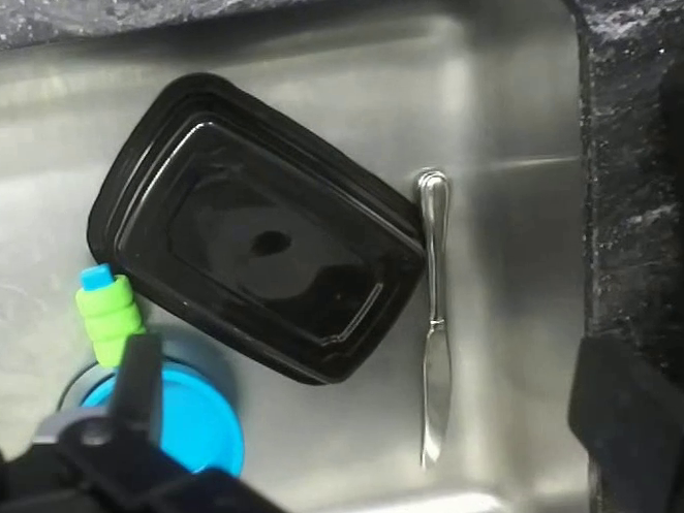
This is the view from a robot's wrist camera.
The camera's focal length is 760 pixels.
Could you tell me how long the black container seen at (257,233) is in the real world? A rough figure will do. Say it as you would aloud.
Twenty-one centimetres.
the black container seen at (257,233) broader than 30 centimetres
No.
